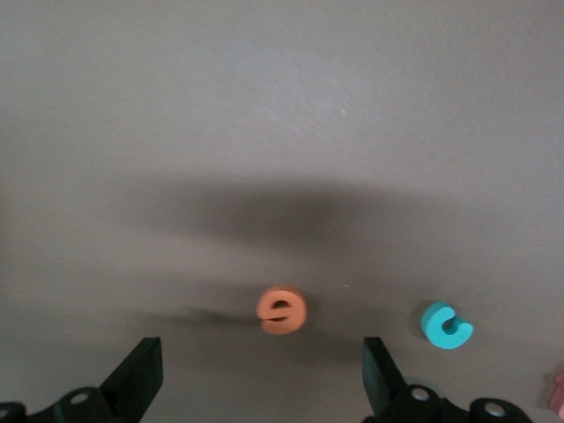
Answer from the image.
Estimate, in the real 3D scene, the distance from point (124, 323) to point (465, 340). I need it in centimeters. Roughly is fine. 20 cm
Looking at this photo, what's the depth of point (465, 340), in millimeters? 193 mm
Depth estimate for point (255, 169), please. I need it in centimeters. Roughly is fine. 18 cm
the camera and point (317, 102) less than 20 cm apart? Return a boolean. true
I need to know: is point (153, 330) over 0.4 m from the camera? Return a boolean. false
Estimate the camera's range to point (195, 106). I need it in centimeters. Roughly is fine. 17 cm
